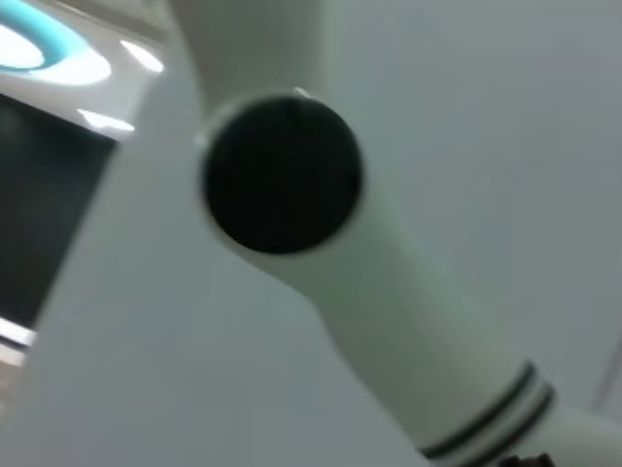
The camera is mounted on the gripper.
The surface at [57, 183] appears at a camera distance of 244.3 cm.
The distance between the lens and the surface at [401, 331] is 43.1 cm.
Along the camera's viewing axis, the surface at [24, 162] is 245.3 cm out.
The surface at [593, 115] appears at a camera distance of 69.1 cm.
The depth of the surface at [583, 109] is 69.2 cm.
In this image, the depth of the surface at [149, 237] is roughly 71.5 cm.
